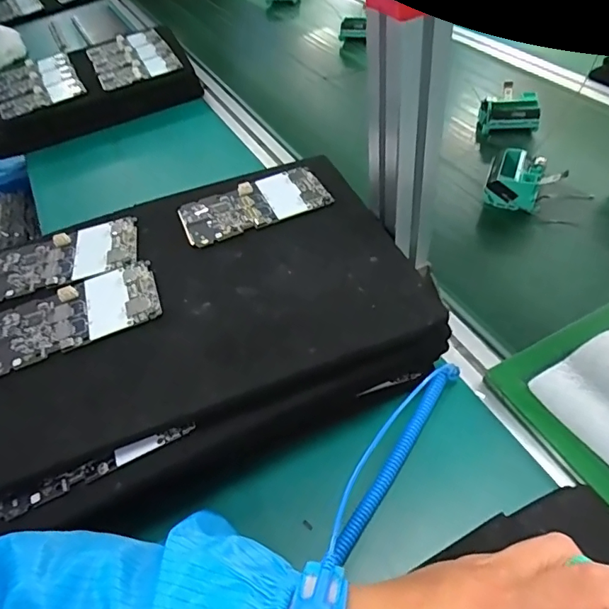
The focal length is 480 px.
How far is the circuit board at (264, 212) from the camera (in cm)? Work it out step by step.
Opposite edges: (183, 227), (321, 182)
Real size: about 13.1 cm
Size in pixels = sqrt((321 - 183)^2 + (227 - 182)^2) = 145 px
Distance = focal length * real size / size in pixels = 480 * 13.1 / 145 = 43.4 cm
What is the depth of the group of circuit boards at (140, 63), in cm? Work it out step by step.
Opposite edges: (94, 69), (169, 46)
Real size: about 13.5 cm
Size in pixels = sqrt((169 - 94)^2 + (69 - 46)^2) = 78 px
Distance = focal length * real size / size in pixels = 480 * 13.5 / 78 = 83.1 cm
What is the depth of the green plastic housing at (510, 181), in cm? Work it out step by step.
Opposite edges: (522, 149), (505, 209)
Real size: about 7.1 cm
Size in pixels = sqrt((522 - 505)^2 + (209 - 149)^2) = 62 px
Distance = focal length * real size / size in pixels = 480 * 7.1 / 62 = 55.0 cm
